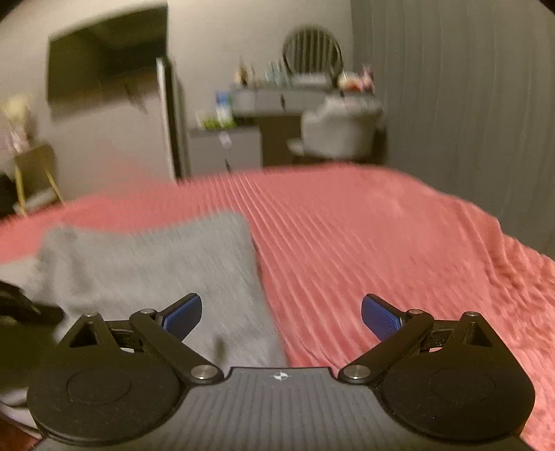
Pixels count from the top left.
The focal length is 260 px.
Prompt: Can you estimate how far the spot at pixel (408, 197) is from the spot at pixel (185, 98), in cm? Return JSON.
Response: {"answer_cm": 165.8}

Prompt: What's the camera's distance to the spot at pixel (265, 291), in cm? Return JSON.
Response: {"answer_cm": 25.6}

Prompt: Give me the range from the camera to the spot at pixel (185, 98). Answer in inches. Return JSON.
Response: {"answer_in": 60.3}

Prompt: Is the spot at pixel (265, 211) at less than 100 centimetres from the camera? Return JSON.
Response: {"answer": true}

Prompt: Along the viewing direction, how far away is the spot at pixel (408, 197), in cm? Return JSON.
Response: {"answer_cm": 46.9}

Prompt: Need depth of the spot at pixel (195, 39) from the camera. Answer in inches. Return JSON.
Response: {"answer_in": 52.6}

